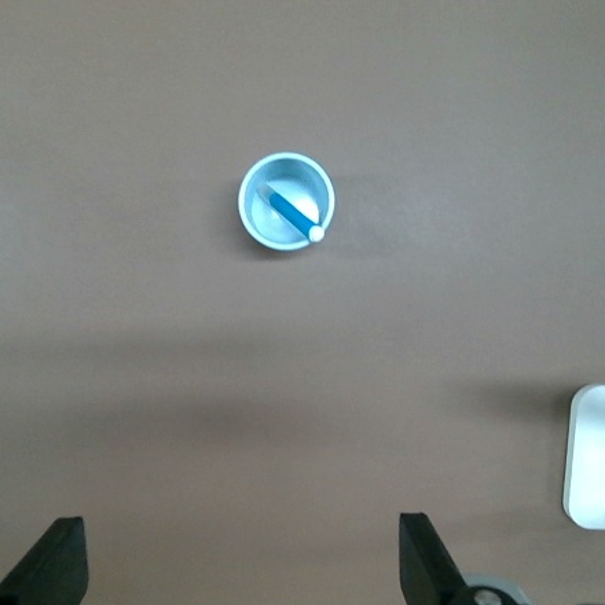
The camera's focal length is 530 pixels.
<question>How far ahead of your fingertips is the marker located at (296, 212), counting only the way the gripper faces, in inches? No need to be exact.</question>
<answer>about 15 inches</answer>
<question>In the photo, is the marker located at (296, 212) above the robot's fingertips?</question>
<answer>yes</answer>
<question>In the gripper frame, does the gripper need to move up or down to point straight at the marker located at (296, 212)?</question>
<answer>up</answer>
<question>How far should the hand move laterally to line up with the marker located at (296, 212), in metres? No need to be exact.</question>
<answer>right 0.03 metres</answer>
